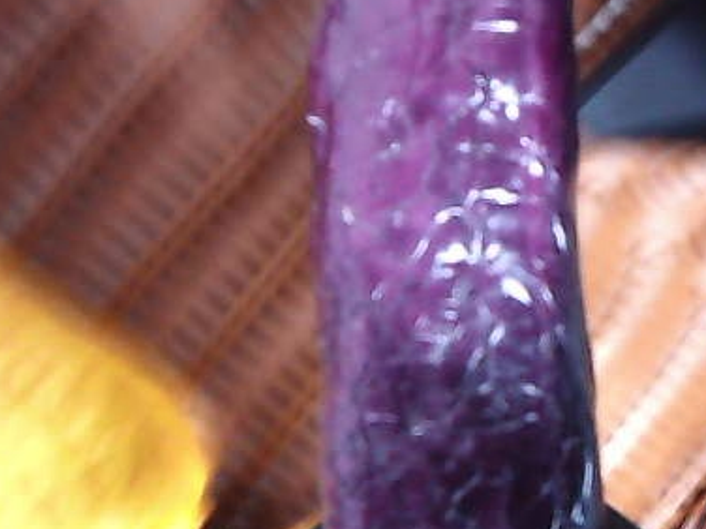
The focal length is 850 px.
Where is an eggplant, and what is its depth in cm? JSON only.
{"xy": [451, 342], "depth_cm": 9.0}
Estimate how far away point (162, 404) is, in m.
0.183
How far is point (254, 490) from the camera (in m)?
0.216
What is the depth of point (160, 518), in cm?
17.8
